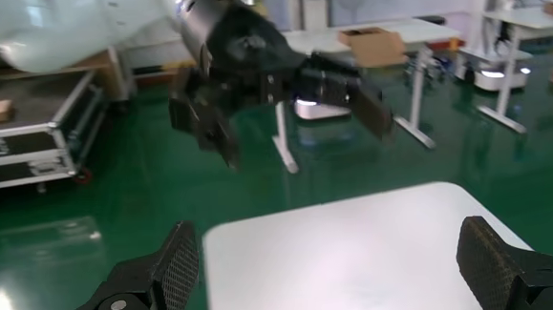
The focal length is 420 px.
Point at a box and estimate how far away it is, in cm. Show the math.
Location: (374, 43)
Endpoints: (352, 49), (404, 44)
Size in the image = √((404 - 352)² + (49 - 44)²) = 52 px
Actual size ≈ 29.5 cm
Depth = focal length × actual size / size in the image = 420 × 29.5 / 52 = 238.3 cm
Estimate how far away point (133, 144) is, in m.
2.94
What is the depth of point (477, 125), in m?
2.91
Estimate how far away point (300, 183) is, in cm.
236.7
